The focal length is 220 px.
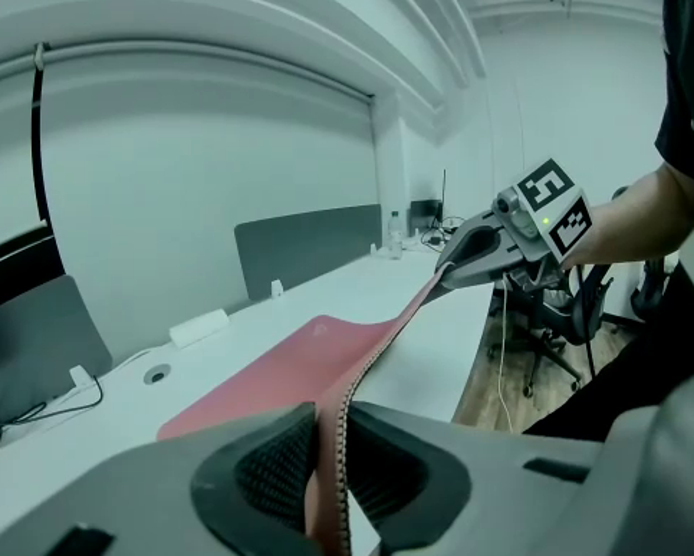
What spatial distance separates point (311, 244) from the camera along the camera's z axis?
0.779 m

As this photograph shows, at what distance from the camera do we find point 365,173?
1.433m

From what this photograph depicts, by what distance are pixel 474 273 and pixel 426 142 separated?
6.501 ft

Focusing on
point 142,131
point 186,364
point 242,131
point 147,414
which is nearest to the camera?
point 147,414

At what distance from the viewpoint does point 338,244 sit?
0.904m

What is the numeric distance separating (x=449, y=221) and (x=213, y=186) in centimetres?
204.2

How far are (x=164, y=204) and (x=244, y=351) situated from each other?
590mm

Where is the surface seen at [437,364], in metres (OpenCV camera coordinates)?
(0.168, 0.154, 0.369)

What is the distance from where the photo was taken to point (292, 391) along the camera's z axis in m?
0.295

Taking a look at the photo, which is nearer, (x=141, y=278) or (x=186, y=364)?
(x=186, y=364)

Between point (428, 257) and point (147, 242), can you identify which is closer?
point (147, 242)

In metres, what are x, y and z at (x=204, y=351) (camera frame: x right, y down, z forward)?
(-0.324, 0.166, 0.416)

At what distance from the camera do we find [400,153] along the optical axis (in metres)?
1.398

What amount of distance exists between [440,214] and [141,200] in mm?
1987

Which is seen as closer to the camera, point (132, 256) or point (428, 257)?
point (132, 256)

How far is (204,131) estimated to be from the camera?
629 mm

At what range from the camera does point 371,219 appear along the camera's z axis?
42.31 inches

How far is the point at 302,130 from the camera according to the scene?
0.978m

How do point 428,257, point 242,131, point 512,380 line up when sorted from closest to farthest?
1. point 242,131
2. point 428,257
3. point 512,380

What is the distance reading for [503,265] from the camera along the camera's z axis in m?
0.228

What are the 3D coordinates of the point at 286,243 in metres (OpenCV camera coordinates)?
(-0.195, -0.115, 0.689)

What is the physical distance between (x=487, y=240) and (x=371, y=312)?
1.131 feet

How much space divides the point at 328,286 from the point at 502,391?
1.248 meters
